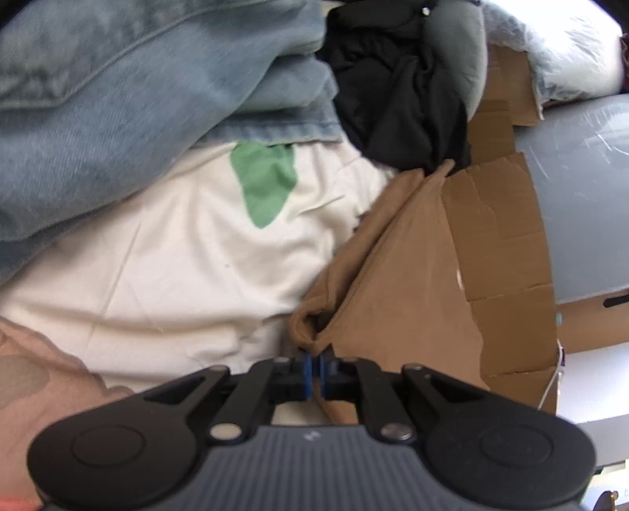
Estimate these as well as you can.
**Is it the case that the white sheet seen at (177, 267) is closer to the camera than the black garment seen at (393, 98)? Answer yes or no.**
Yes

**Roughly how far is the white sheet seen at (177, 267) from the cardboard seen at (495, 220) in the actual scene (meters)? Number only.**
0.612

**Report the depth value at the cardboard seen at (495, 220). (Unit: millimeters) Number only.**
515

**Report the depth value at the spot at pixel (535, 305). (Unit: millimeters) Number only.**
498

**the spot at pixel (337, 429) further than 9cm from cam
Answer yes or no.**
No

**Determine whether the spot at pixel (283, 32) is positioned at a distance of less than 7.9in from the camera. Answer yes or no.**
Yes

